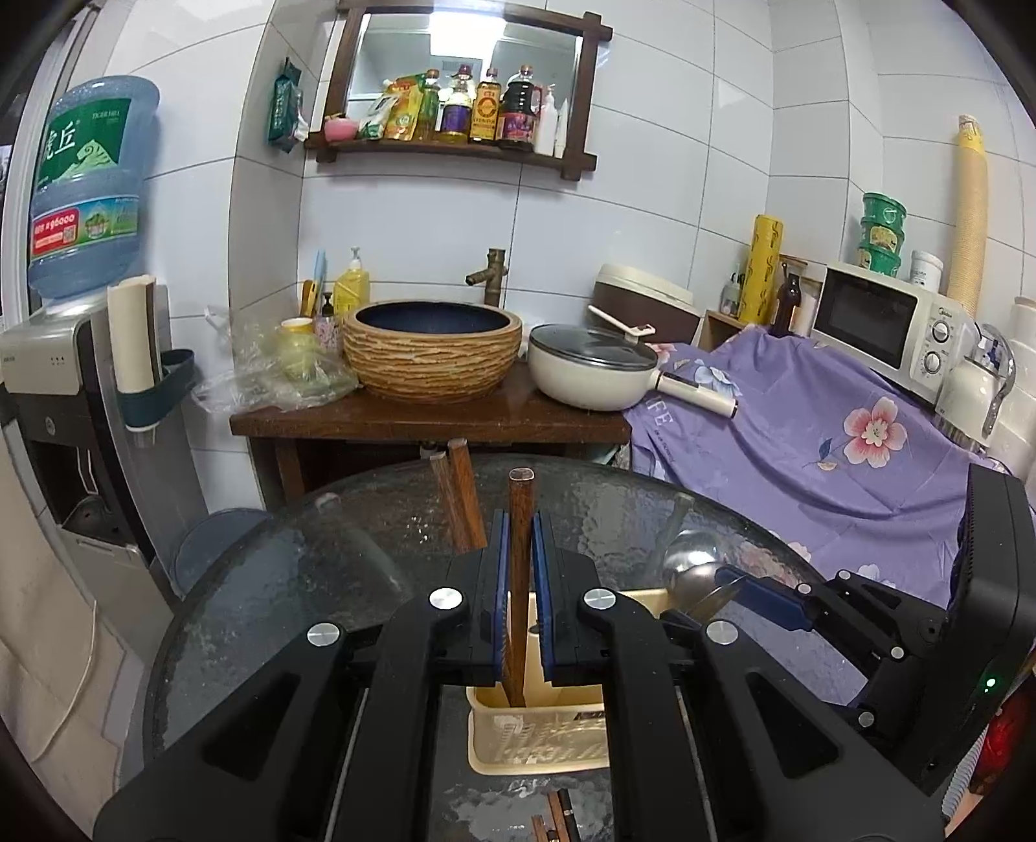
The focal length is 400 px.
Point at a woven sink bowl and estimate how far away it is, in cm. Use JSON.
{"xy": [433, 350], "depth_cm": 66.3}
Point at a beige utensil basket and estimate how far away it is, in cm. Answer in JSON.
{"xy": [537, 738], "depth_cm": 15.7}
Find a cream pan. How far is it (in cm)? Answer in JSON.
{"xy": [593, 375], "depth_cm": 73.3}
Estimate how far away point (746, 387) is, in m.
0.857
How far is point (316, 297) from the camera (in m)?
0.894
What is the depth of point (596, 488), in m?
0.573
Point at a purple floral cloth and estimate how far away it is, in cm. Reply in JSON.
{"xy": [809, 453], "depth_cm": 69.7}
